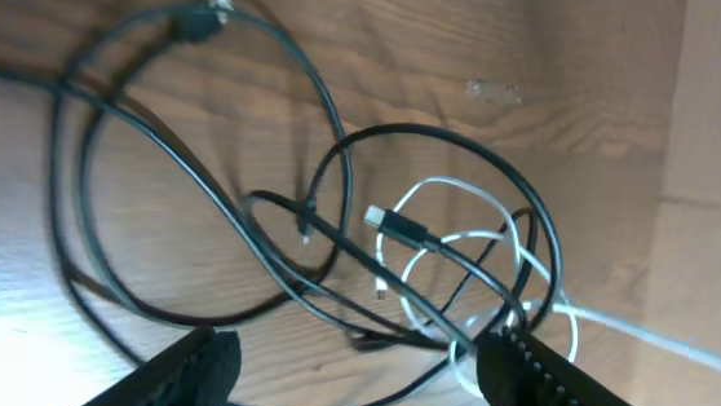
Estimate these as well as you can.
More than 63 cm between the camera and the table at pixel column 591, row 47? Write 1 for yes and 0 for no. 0
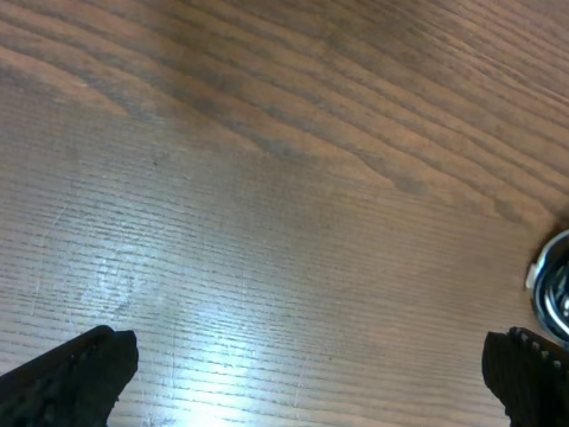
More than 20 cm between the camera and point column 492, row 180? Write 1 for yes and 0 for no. 1
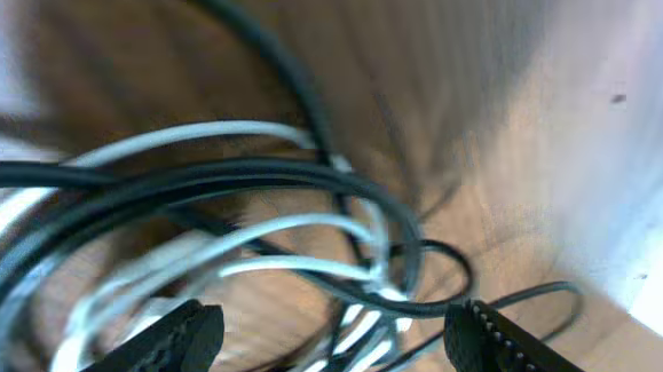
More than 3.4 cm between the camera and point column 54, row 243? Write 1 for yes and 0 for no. 1
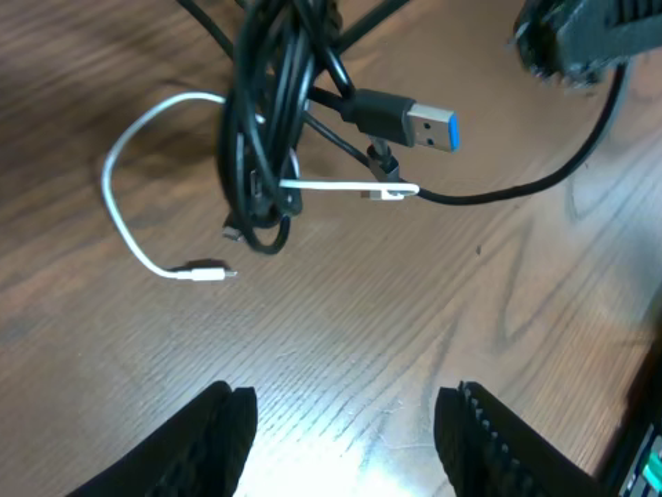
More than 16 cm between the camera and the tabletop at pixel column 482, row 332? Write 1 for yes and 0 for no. 1
